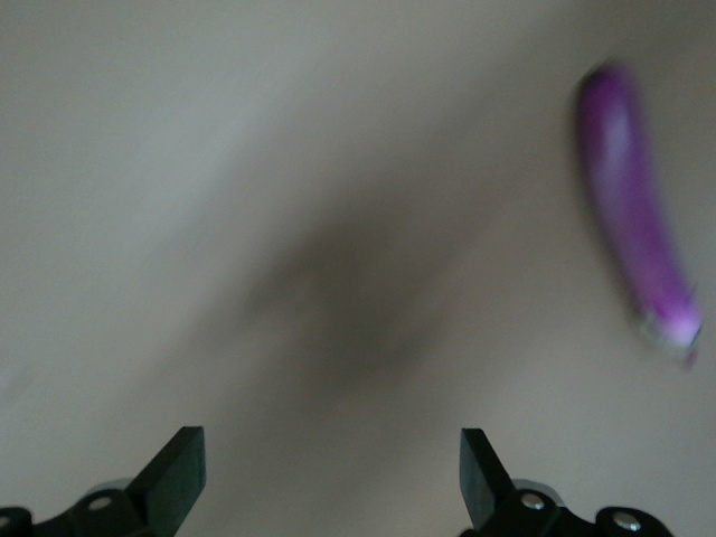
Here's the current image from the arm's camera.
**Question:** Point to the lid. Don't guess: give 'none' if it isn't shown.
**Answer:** none

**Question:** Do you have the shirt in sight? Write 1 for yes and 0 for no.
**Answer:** 0

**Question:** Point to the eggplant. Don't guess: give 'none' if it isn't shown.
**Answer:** [631, 241]

